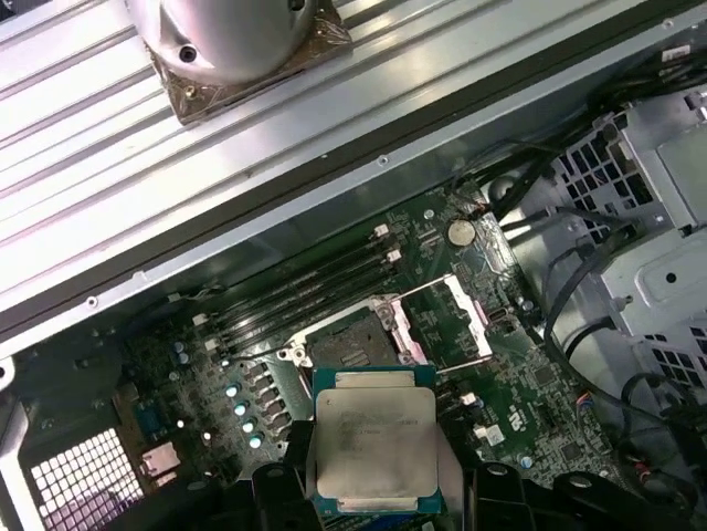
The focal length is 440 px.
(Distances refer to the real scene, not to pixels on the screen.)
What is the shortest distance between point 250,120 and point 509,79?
240 millimetres

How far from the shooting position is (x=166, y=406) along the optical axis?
32.9 cm

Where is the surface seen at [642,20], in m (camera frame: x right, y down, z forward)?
(0.129, -0.110, 0.192)

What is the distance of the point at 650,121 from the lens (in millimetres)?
256

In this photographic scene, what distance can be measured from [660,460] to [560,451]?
0.078 metres

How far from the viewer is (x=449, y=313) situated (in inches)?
12.99

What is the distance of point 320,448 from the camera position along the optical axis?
15.4 centimetres

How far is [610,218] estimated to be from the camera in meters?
0.301

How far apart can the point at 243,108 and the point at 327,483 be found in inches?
12.28

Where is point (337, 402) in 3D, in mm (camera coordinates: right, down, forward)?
(-5, 47, 156)

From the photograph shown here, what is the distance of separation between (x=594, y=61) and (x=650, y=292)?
0.136 metres

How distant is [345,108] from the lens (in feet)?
1.199

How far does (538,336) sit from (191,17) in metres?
0.335

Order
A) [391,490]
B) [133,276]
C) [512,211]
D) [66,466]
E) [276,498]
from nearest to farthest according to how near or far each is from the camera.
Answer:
[276,498], [391,490], [133,276], [66,466], [512,211]

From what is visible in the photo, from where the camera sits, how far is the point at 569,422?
323mm

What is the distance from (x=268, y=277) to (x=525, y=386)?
0.685ft

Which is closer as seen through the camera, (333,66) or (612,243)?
(612,243)

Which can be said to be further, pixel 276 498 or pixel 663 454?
pixel 663 454

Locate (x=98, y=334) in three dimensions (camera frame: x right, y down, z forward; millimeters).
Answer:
(-156, 40, 269)

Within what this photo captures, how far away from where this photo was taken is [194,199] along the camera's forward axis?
36.5 centimetres

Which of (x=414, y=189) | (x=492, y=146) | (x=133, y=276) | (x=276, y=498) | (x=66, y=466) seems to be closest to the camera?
(x=276, y=498)

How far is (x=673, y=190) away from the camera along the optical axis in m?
0.253

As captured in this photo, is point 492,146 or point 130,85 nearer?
point 492,146
